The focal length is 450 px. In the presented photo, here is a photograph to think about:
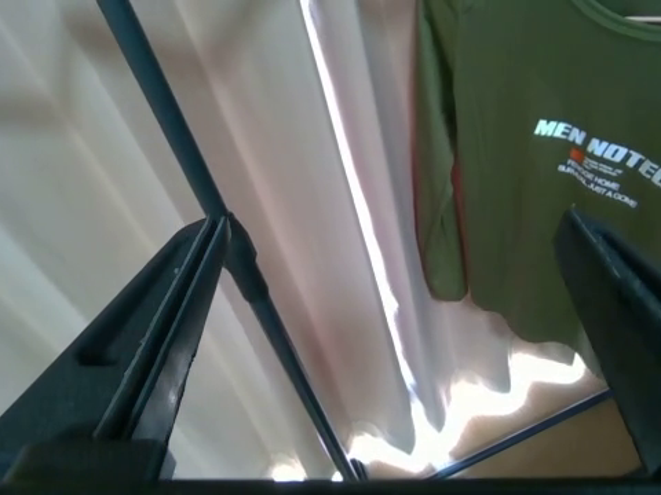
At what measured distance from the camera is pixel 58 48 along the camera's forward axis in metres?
0.447

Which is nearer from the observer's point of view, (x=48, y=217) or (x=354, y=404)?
(x=48, y=217)

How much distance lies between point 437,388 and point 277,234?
52.6 centimetres

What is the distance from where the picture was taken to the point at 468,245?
673 millimetres

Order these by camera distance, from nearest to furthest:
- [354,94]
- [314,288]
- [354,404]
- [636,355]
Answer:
[636,355], [354,94], [314,288], [354,404]

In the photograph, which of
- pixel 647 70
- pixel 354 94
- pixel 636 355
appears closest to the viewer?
pixel 636 355

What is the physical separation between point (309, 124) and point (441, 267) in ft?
1.136

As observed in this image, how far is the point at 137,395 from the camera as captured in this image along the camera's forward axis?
97 millimetres

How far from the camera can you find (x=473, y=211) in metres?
0.621

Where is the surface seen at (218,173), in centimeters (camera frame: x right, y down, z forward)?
(-14.2, -9.4, 58.5)

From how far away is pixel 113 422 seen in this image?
89mm

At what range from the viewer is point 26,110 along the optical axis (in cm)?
48.0

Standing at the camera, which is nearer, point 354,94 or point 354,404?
point 354,94

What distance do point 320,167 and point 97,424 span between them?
20.30 inches

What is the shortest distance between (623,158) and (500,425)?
2.518 feet

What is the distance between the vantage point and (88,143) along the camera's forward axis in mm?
522

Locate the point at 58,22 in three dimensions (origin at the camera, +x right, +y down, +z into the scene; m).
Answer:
(-0.245, -0.204, 0.421)

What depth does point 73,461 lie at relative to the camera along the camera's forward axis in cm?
8.5

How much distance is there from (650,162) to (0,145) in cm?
65.5

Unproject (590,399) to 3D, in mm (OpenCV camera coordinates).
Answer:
(601, 352, 1005)

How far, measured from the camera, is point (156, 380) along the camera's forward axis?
102 millimetres
